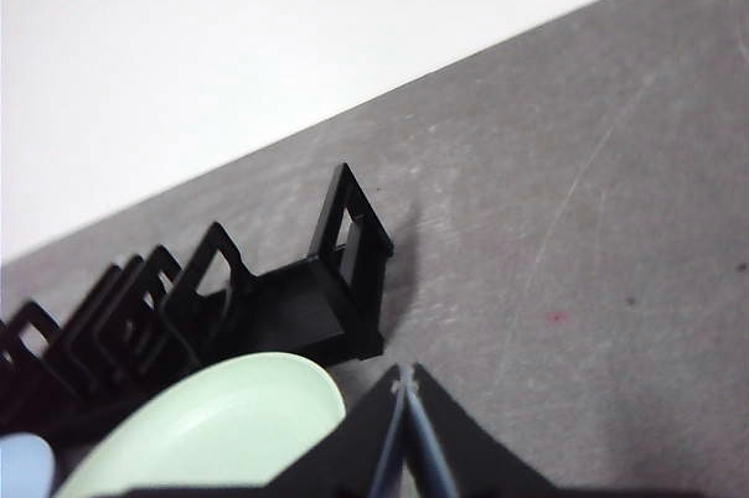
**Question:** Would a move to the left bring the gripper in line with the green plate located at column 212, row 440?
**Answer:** Yes.

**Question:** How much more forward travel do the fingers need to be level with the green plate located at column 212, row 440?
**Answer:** The along-axis distance from the fingertips to the green plate located at column 212, row 440 works out to 5.8 in.

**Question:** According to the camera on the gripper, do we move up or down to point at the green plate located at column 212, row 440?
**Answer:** Pointing the TCP at the green plate located at column 212, row 440 means moving it in the image down.

